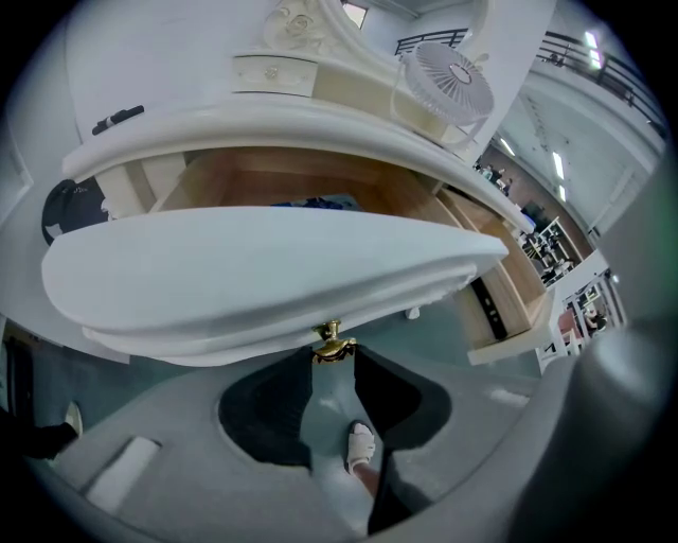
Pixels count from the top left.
**Question:** From the camera's point of view, is the spot at pixel (303, 353) more than 160 millimetres away? Yes or no?
**Answer:** no

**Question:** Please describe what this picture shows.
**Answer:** A gripper with black fingers is positioned at the gold-coloured handle of an open drawer in an ornate white dresser, within a large indoor space.

**Question:** does the brass knob located at (332, 344) exceed 46 millimetres in distance from the camera
Yes or no?
**Answer:** yes

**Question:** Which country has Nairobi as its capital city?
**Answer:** Kenya

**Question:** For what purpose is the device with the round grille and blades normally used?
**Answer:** Circulating air for cooling

